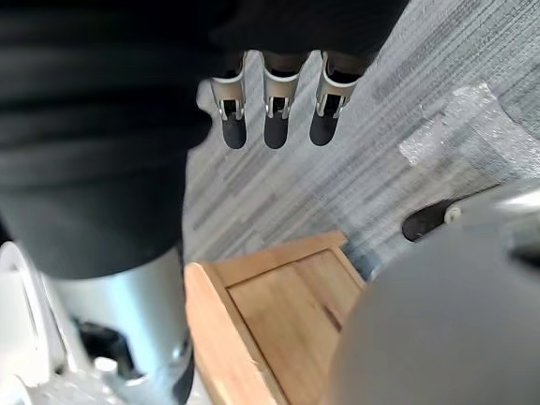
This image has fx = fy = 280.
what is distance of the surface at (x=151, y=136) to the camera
about 5.6 cm
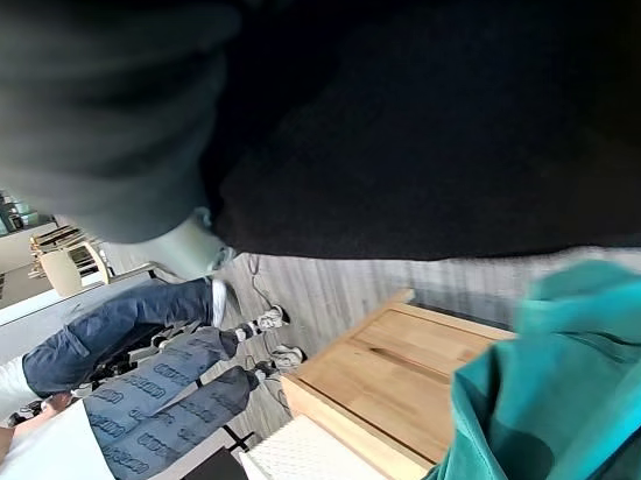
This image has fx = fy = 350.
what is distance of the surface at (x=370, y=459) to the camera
about 62.6 cm
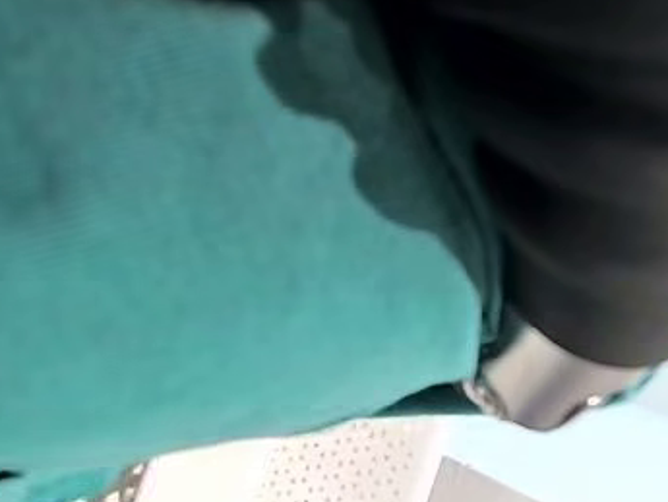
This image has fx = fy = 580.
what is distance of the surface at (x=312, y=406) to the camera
about 7.9 cm
